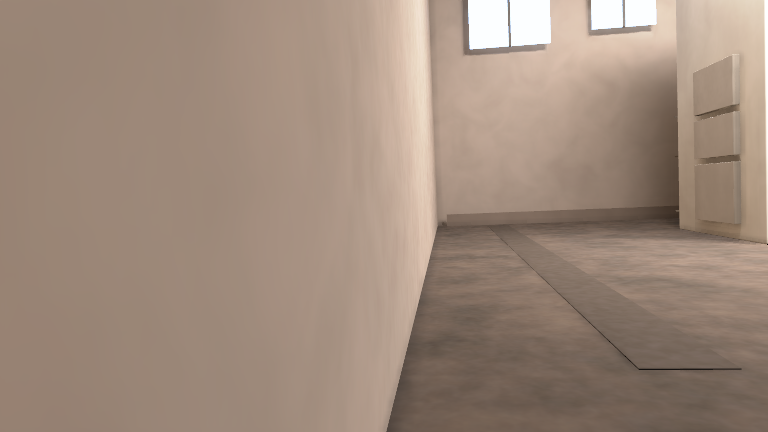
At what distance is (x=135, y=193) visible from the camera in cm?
19.4

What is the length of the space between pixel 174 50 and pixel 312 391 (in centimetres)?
29.5

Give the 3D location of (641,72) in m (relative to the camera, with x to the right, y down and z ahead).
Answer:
(2.582, -1.439, 5.174)

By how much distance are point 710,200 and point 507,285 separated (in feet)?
7.153

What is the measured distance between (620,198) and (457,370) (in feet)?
15.536

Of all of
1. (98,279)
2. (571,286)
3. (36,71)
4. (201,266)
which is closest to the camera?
(36,71)

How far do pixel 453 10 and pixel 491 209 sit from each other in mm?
2108

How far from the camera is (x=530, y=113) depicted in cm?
532.6

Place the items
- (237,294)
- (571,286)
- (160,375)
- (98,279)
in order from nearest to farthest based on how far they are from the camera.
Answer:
(98,279) → (160,375) → (237,294) → (571,286)

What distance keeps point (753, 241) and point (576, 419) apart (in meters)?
2.833

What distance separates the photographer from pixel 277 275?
0.349m

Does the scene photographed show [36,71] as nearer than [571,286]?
Yes

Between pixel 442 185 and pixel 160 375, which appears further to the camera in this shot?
pixel 442 185

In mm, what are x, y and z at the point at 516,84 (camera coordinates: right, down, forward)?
(1368, -1357, 5327)

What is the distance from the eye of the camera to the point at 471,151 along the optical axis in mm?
5419

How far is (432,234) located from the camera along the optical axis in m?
3.663

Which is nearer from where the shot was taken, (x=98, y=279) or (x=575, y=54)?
(x=98, y=279)

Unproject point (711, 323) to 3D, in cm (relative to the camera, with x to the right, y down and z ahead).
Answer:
(89.0, 29.2, 140.2)

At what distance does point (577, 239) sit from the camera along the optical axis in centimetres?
359.0

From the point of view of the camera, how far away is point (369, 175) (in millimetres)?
783

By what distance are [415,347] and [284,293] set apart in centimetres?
99.7

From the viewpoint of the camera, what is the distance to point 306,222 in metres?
0.426

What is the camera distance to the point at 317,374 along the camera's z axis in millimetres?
441
